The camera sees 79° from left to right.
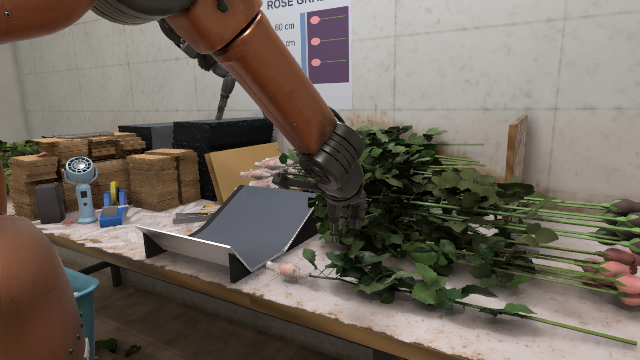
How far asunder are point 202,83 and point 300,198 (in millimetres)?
1062

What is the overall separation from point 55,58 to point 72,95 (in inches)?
10.43

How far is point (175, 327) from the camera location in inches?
79.17

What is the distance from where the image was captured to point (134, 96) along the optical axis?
2.121m

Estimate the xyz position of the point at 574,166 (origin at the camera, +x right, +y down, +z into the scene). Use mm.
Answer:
(754, -40, 1152)

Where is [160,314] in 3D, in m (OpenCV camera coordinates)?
(-0.877, 0.739, 2.137)

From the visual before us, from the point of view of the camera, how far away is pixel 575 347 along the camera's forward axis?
56.7 cm

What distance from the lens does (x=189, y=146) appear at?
145.1cm

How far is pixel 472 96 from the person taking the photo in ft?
4.126

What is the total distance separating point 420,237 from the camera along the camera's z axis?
2.748 ft

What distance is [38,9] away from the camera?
0.887ft

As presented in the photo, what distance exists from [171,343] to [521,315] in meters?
1.734

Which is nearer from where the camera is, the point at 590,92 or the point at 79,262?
the point at 590,92

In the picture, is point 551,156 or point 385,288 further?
point 551,156

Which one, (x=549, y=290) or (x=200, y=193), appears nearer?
(x=549, y=290)

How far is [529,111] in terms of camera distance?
118.4cm

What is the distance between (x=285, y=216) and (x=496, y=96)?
2.511ft

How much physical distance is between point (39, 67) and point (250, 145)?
1953 millimetres

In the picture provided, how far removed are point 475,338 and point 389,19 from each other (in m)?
1.096

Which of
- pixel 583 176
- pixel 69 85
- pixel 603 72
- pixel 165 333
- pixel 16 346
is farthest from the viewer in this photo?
pixel 69 85

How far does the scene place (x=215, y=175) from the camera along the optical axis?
4.502ft

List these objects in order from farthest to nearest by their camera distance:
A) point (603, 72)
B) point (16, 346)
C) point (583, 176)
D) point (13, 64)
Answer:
point (13, 64)
point (583, 176)
point (603, 72)
point (16, 346)

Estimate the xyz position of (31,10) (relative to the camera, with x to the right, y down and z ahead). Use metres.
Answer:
(-0.199, -0.117, 0.268)
